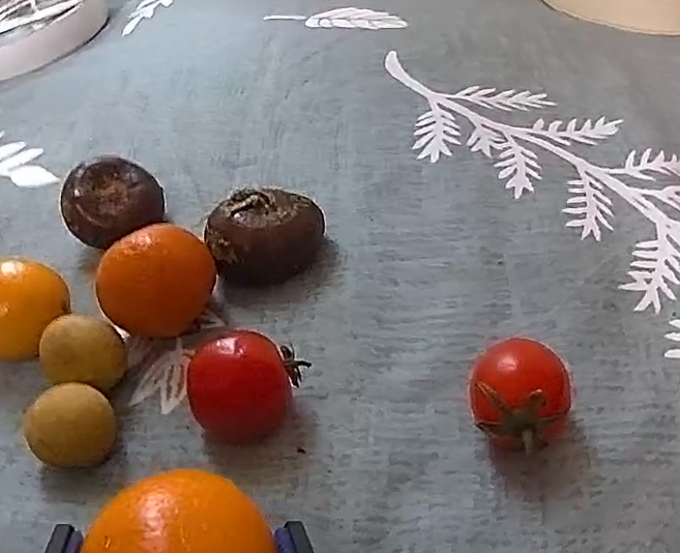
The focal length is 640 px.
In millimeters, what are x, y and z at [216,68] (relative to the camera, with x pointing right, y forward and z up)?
(-69, 370, 128)

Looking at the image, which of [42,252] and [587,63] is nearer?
[42,252]

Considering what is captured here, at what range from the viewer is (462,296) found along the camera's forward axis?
0.203m

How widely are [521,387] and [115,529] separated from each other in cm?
9.9

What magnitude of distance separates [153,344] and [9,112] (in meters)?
0.290

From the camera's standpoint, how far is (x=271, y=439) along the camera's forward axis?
6.74 inches

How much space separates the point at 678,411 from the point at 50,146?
1.097 ft

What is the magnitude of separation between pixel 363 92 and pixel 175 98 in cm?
11.1

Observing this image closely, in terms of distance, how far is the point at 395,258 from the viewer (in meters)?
0.221

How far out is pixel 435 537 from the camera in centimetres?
14.3

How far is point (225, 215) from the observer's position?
0.714 feet

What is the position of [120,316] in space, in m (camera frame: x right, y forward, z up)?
(-0.069, 0.193, -0.012)

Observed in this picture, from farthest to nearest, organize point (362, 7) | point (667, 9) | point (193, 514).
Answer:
1. point (362, 7)
2. point (667, 9)
3. point (193, 514)

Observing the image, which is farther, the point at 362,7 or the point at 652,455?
the point at 362,7

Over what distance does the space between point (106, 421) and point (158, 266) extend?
0.051m

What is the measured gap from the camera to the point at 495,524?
0.144m

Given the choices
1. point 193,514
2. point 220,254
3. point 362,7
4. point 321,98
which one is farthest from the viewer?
point 362,7

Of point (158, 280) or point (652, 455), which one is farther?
point (158, 280)

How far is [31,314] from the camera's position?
0.196 m

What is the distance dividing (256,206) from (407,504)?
115mm

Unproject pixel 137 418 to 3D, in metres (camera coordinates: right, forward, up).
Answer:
(-0.061, 0.182, -0.043)

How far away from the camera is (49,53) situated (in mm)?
481

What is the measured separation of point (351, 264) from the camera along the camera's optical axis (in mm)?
222
